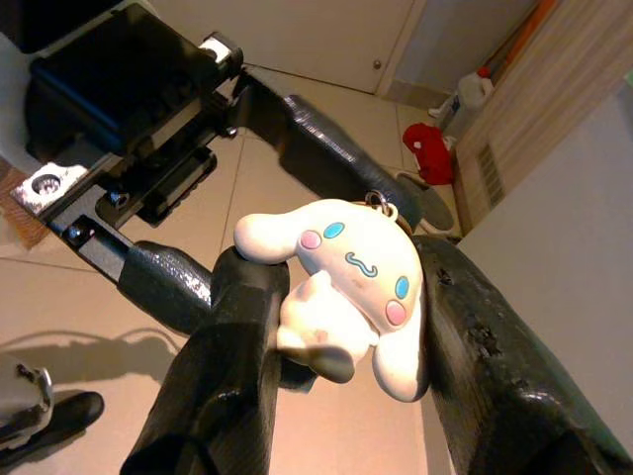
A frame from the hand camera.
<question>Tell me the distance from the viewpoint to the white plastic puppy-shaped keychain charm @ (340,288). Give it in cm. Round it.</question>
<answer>approx. 8 centimeters</answer>
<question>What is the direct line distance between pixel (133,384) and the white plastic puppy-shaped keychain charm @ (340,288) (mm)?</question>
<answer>approx. 863 millimeters</answer>
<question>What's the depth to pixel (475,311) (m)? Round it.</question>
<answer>approx. 0.07 meters</answer>
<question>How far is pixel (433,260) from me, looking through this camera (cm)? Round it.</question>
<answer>approx. 8 centimeters</answer>
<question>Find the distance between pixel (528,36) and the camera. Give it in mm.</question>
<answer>approx. 1066 millimeters</answer>
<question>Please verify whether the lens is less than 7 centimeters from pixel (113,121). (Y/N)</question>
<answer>N</answer>
